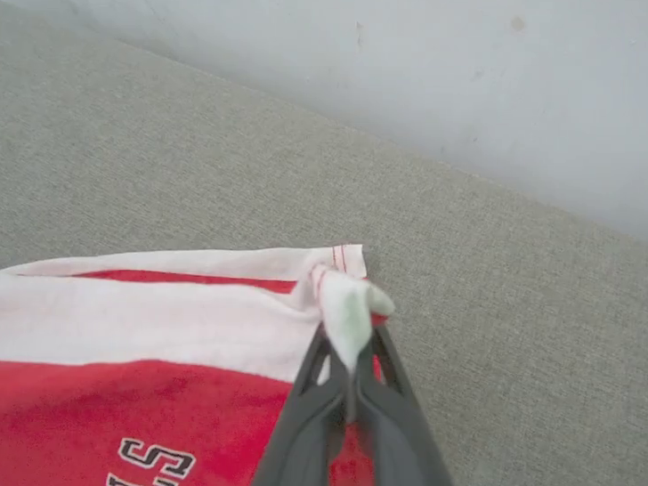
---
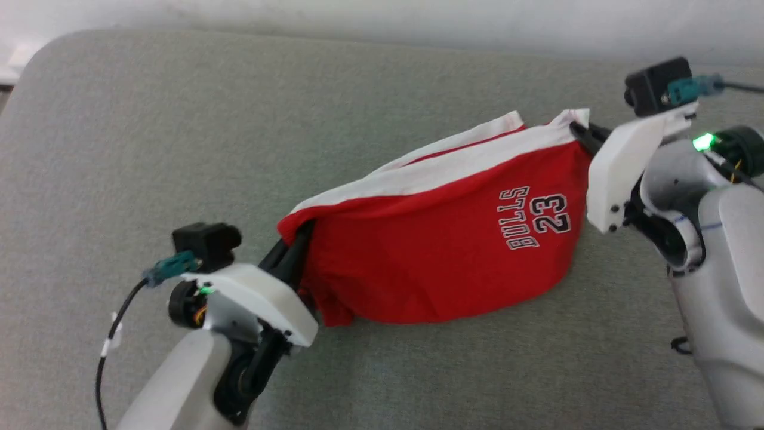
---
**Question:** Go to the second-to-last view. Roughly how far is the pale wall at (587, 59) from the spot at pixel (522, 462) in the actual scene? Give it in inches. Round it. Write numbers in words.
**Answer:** ten inches

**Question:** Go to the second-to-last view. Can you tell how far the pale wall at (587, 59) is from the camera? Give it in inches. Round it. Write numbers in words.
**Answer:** twelve inches

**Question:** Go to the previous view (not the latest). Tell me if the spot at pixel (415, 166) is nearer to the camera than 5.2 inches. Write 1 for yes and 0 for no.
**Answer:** 0

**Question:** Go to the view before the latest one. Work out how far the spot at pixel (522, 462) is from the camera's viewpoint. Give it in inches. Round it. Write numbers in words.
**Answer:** seven inches

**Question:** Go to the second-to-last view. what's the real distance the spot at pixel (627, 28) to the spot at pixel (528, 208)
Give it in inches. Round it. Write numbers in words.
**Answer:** five inches

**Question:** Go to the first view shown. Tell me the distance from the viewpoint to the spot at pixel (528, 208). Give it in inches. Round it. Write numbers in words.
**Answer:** eleven inches

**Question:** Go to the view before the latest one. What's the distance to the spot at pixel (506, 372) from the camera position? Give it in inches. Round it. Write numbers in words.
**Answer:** eight inches

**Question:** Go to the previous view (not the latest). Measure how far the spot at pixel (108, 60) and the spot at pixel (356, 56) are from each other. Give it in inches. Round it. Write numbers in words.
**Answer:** eight inches

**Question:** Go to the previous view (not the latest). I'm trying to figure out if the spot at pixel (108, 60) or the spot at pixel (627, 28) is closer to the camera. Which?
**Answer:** the spot at pixel (627, 28)

